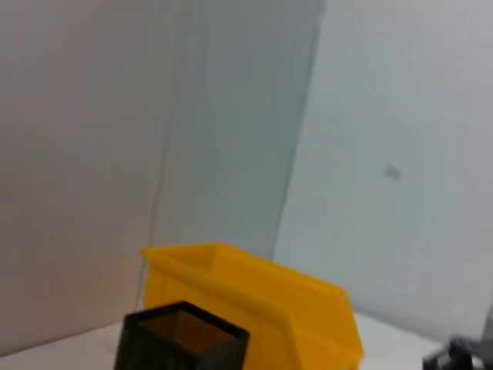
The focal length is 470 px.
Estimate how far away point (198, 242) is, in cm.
72.5
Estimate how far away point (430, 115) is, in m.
0.851
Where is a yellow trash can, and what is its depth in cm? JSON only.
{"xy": [290, 327], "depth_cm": 40.6}
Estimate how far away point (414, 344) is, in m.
0.764
